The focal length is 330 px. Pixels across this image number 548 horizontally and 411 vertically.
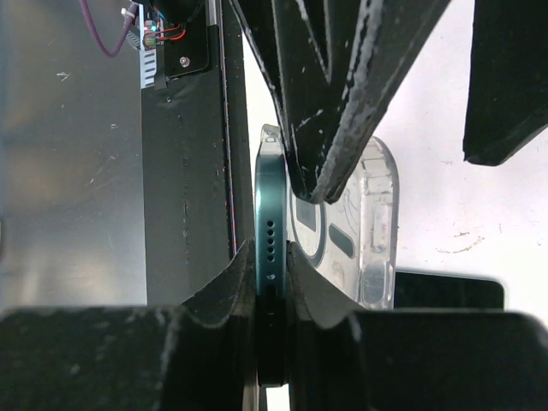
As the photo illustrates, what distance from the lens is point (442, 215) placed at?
1.170 ft

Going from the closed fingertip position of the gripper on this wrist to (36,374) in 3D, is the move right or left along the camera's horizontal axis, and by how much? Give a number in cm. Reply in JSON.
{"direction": "left", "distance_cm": 2.0}

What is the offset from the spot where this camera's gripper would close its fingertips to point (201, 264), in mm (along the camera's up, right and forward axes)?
(-56, -95, 288)

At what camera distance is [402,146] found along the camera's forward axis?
14.71 inches

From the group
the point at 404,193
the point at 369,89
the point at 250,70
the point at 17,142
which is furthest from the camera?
the point at 17,142

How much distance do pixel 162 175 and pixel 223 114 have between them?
12.2 cm

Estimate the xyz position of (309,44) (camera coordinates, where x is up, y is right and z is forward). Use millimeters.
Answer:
(36, 8, 73)

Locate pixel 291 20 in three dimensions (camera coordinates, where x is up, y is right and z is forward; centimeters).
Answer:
(4.3, 0.4, 7.6)

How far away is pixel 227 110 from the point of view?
44.7cm

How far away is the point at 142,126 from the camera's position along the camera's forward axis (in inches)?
18.92

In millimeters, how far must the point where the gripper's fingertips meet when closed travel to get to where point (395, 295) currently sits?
257

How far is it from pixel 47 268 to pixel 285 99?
0.571m

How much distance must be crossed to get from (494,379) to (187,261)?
0.440 m

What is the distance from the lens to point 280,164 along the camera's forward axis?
88 mm

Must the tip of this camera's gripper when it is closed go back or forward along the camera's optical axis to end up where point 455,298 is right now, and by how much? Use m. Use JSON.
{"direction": "forward", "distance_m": 0.192}

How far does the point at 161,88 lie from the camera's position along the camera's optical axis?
473 millimetres

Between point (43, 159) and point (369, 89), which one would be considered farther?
point (43, 159)

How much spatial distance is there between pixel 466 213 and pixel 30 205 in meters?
0.629

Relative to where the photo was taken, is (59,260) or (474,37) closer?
(474,37)

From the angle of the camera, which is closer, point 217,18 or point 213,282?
point 213,282

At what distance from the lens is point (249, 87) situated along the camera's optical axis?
0.433m

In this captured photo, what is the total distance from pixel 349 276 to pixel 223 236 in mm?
167

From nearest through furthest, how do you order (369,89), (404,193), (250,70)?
(369,89) < (404,193) < (250,70)

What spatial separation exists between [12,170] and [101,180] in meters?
0.192

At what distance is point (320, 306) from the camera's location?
79 millimetres

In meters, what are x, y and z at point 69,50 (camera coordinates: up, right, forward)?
(0.256, -0.333, 0.534)

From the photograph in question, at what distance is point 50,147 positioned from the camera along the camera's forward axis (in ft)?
1.749
